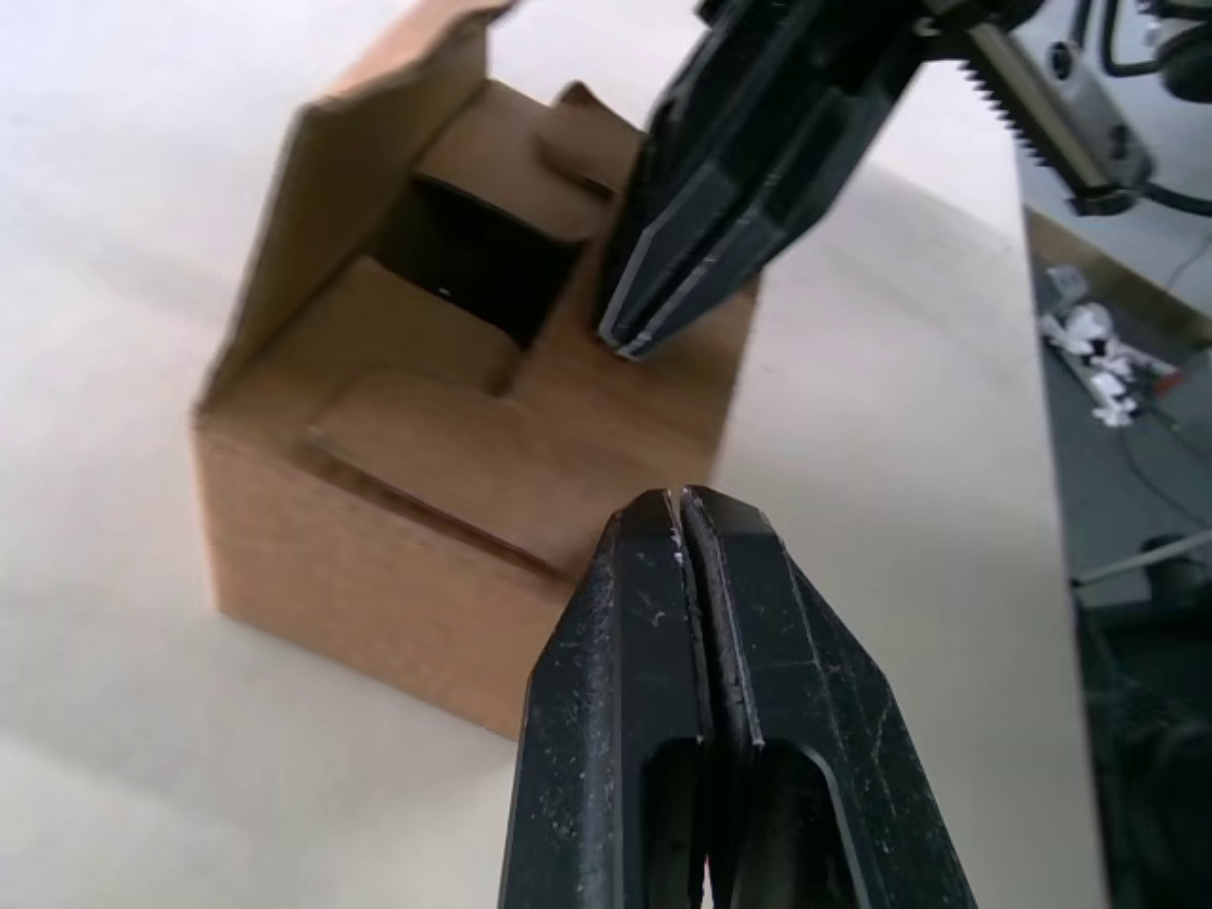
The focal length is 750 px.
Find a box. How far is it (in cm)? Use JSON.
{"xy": [423, 440], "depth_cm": 10.2}
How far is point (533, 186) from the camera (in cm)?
13.9
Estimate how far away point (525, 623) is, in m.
0.11
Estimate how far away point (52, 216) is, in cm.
17.1
